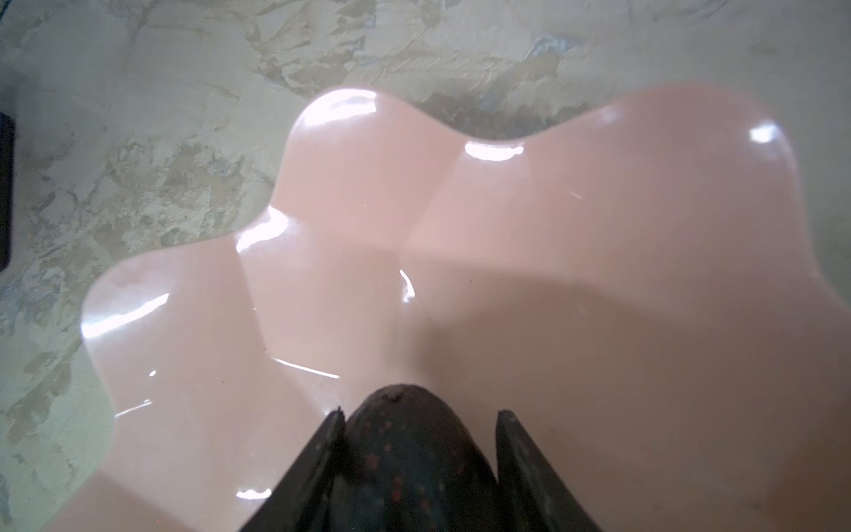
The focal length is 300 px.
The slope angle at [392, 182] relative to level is 49°.
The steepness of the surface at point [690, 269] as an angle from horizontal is 56°.
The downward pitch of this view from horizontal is 71°.
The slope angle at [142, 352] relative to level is 57°.
